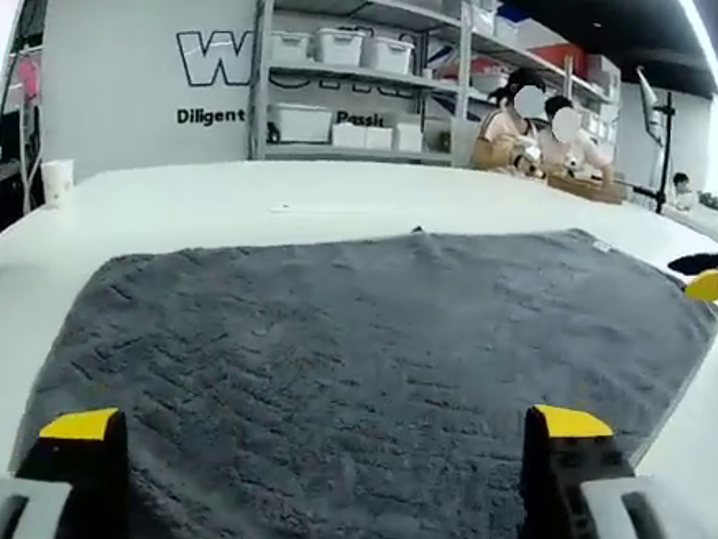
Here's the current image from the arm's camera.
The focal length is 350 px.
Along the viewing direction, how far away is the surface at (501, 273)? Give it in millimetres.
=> 338 millimetres
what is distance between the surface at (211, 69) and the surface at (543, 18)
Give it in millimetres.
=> 3937 millimetres
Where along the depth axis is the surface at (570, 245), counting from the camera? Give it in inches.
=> 18.1 inches
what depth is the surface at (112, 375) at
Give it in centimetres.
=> 14.7 centimetres
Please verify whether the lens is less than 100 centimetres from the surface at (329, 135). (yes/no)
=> no
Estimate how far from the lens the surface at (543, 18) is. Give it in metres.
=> 3.042 metres
